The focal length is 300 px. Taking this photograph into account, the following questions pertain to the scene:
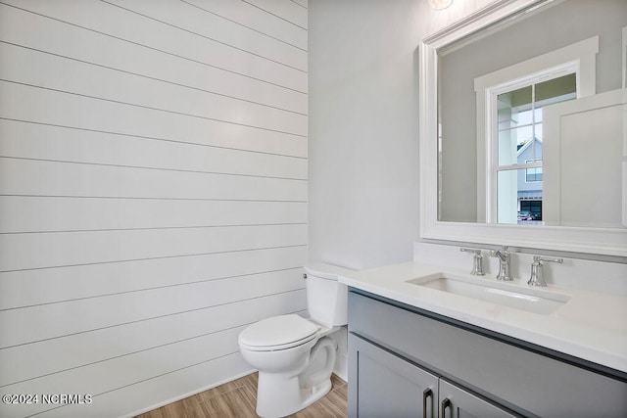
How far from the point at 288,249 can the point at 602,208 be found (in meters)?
1.67

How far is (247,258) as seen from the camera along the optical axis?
1.98 meters

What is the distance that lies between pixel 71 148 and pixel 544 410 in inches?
79.0

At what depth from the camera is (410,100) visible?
1.53m

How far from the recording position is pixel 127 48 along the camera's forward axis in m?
1.59

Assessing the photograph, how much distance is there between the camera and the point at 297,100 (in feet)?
7.24

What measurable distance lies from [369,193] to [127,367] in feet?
5.32

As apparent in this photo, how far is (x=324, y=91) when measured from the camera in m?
2.08

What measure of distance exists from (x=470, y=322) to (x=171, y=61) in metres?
1.92

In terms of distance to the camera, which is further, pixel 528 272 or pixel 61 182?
pixel 61 182

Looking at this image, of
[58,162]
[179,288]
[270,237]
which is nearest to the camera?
[58,162]

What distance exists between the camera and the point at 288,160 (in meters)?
2.16

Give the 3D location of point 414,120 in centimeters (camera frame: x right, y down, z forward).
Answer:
(51, -45, 151)

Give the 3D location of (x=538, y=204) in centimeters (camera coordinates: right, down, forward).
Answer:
(83, -2, 111)

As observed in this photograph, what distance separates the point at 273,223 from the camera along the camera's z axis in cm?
209

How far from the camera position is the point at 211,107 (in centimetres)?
184

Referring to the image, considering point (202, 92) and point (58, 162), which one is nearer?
point (58, 162)

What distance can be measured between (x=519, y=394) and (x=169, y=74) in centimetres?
204

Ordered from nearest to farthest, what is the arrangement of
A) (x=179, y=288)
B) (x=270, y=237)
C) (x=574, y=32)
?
(x=574, y=32) → (x=179, y=288) → (x=270, y=237)

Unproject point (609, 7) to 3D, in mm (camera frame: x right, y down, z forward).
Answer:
(958, -652, 964)

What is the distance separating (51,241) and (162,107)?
0.87 metres

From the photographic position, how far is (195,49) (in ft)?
5.87
